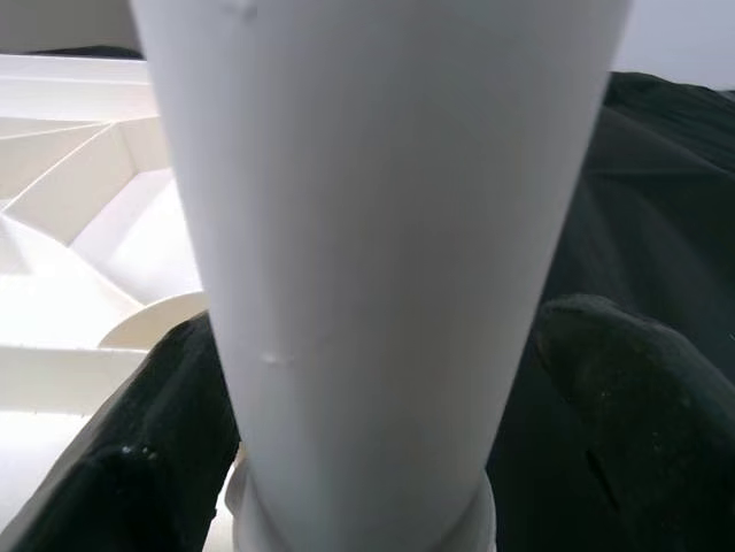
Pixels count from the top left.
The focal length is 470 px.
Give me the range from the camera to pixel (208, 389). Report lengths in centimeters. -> About 6.9 cm
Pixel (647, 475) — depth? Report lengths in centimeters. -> About 6.5 cm
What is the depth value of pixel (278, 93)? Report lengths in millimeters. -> About 39 mm
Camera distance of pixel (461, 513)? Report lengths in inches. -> About 2.8 in
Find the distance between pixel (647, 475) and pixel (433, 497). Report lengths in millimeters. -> About 31 mm
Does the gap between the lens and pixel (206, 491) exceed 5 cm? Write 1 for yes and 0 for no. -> 1
